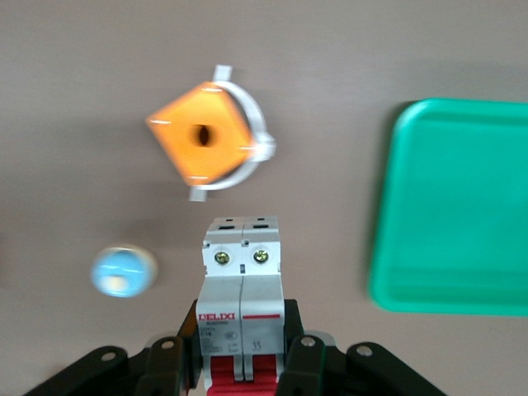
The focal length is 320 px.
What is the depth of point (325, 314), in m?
0.44
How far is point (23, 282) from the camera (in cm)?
40.8
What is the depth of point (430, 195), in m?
0.39
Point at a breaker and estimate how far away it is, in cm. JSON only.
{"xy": [241, 300], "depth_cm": 13.2}
